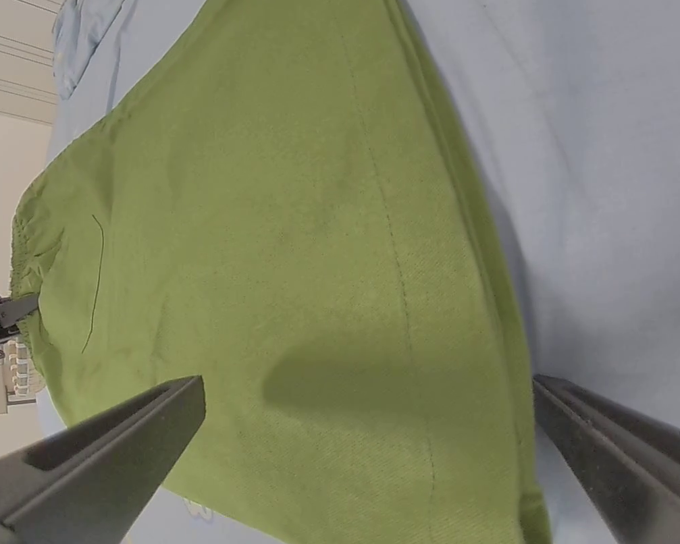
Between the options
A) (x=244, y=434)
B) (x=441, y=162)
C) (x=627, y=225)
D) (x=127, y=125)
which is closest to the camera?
(x=627, y=225)

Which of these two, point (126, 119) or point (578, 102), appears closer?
point (578, 102)

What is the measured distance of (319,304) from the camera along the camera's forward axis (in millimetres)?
101

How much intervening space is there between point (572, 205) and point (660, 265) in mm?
24

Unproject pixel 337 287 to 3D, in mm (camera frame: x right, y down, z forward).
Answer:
(-1, 4, 98)

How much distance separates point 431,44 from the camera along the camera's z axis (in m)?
0.094

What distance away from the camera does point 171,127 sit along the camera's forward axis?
19.1 cm

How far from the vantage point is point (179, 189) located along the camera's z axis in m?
0.178

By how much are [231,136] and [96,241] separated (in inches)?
8.16

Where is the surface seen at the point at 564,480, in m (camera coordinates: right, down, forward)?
(0.054, 0.054, 0.072)

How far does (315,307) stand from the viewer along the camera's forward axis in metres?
0.102

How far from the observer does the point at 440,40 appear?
9.2cm

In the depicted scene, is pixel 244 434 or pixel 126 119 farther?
pixel 126 119

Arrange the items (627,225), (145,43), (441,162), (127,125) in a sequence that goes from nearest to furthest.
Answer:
(627,225) < (441,162) < (127,125) < (145,43)

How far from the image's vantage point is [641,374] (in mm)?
62

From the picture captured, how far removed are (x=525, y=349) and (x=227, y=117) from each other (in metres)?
0.154

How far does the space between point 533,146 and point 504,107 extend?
14mm

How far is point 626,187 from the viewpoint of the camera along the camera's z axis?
63 mm

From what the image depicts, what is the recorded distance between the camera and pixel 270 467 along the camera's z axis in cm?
10.2

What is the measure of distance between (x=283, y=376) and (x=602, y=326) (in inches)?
3.35

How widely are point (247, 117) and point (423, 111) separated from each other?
86mm

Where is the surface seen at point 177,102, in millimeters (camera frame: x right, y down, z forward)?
(-102, -101, 188)
